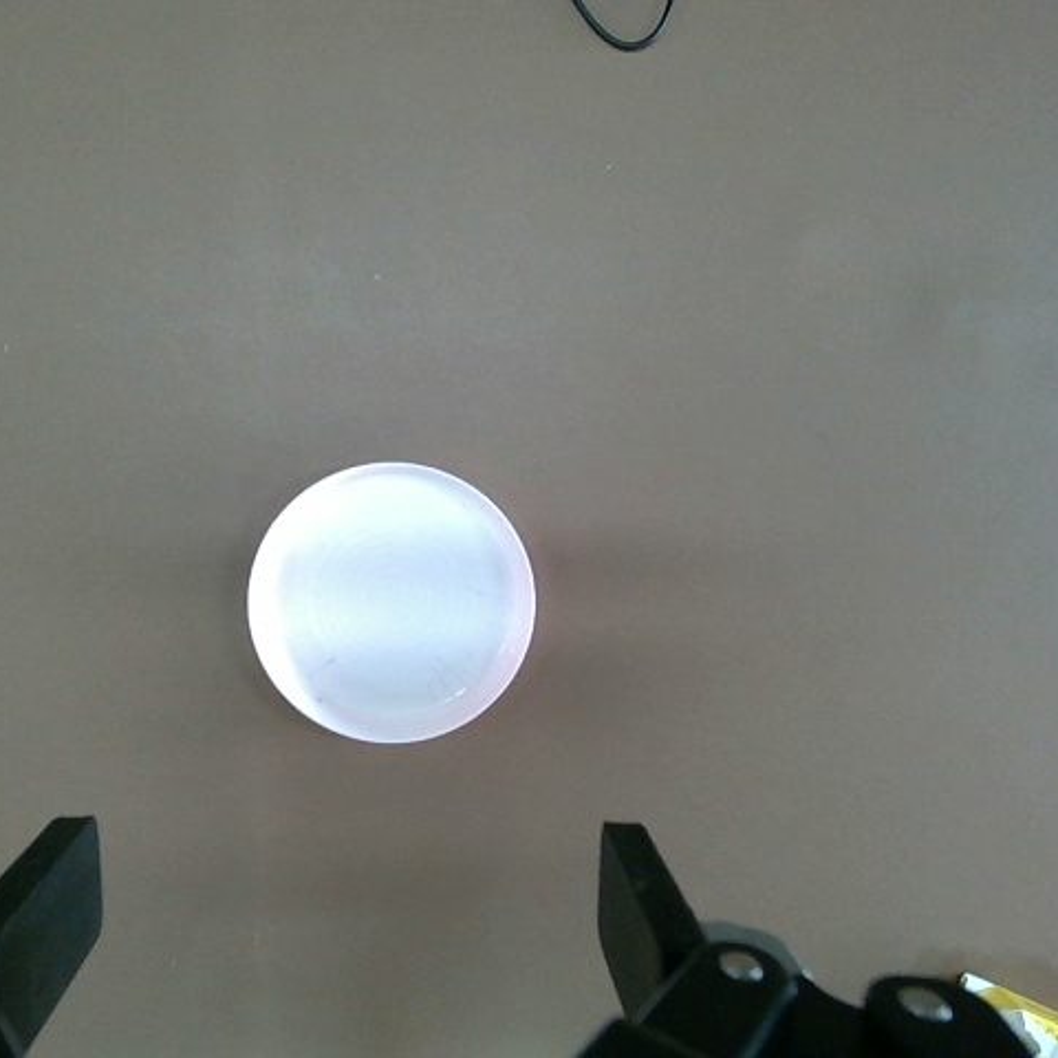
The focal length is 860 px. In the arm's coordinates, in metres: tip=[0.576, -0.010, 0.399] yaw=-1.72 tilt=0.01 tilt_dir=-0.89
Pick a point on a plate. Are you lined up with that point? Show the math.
Plate: pixel (393, 596)
Going straight down, the gripper lands at: (388, 559)
Error right in the image ≈ 0.004 m
Error up in the image ≈ -0.025 m
Image right, in the arm's axes = (cos(yaw), sin(yaw)) = (cos(-1.72), sin(-1.72)) = (-0.149, -0.989)
Image up, in the arm's axes = (-sin(yaw), cos(yaw)) = (0.989, -0.149)
Move = error right × image right + error up × image up = 0.004 × (-0.149, -0.989) + (-0.025) × (0.989, -0.149) = (-0.025, 0.000) m
Target = tip + move = (0.576, -0.010) + (-0.025, 0.000) = (0.551, -0.010) m
Distance to move = √((-0.025)² + 0.000²) = 0.025 m
Lined up (within 0.02 m)? 0.025 ≥ 0.02, so no
